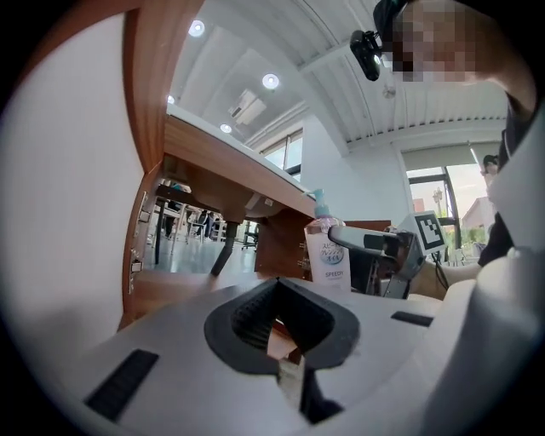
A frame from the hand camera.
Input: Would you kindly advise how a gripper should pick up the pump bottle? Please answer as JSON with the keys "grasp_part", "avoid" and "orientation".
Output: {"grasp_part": "the sides of the bottle's body", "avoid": "pressing the pump top", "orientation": "keep upright"}
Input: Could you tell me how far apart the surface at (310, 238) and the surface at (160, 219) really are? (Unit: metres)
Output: 0.9
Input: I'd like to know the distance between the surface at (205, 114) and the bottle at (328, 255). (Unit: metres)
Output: 7.4
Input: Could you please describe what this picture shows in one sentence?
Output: A low fisheye view past a dark gripper shows a clear pump bottle with a label beside wooden furniture, with another gripper device and a person with a blurred face on the right, in a bright white room with ceiling lights and windows.
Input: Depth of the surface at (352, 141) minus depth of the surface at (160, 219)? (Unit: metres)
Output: 1.7
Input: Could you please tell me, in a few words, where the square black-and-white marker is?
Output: On the other gripper device
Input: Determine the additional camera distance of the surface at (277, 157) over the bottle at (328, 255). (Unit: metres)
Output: 4.6
